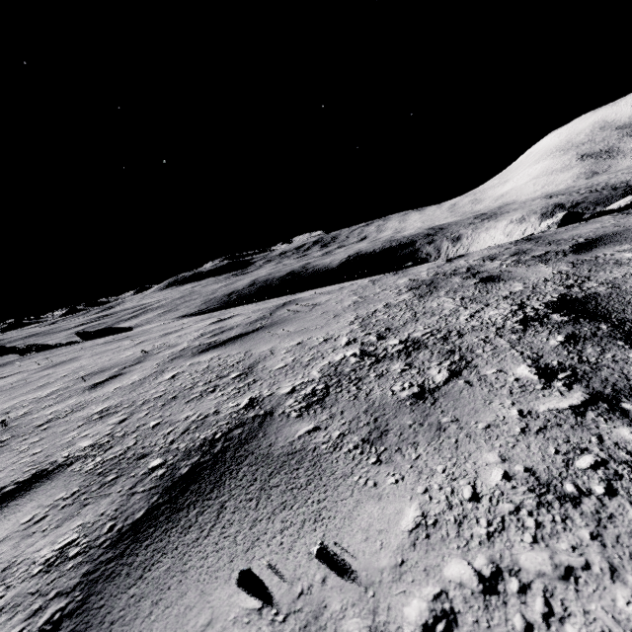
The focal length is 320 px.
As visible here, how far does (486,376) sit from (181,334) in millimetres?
4751

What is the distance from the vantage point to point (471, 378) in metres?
1.42

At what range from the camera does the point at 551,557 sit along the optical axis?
0.65 m

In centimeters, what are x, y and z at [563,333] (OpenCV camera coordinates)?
(126, 9, 161)

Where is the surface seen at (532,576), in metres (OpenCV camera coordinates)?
(0.43, 0.52, 0.63)

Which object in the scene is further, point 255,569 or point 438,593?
point 255,569

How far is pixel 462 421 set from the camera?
1.15 m

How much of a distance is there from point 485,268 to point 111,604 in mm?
4135

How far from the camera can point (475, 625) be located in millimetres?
581

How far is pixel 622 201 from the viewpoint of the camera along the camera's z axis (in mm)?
8992

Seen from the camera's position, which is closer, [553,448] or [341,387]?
[553,448]

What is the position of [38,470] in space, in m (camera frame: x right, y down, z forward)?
(-1.49, 0.83, 1.69)

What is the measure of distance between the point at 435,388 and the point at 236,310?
7.49 meters

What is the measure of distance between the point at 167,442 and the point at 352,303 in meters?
2.66

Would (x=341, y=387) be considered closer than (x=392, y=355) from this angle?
Yes

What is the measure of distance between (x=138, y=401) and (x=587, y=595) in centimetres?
257

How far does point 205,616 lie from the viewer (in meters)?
0.72

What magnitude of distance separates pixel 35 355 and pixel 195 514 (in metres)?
11.1

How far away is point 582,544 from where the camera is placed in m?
0.66

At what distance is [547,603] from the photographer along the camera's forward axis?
584 mm

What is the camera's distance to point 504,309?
2195 mm

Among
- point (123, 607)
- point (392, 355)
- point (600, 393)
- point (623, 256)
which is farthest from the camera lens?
point (623, 256)

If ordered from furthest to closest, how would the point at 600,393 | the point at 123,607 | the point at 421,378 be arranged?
the point at 421,378 → the point at 600,393 → the point at 123,607
